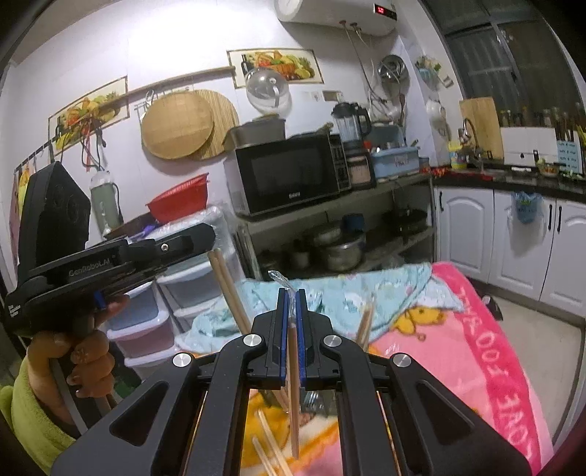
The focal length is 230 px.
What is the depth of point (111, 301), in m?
0.125
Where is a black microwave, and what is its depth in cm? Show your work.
Pixel: (289, 172)
Opposite edges: (279, 140), (294, 205)
Size in the image = sqrt((294 - 279)**2 + (205 - 140)**2) = 67 px
Physical size ~ 25.7 cm
Distance from the camera = focal length * physical size / size in the image = 230 * 25.7 / 67 = 88.2 cm
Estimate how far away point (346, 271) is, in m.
1.043
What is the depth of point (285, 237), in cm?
124.7
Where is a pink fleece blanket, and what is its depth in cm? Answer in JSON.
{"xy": [467, 352], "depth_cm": 29.1}
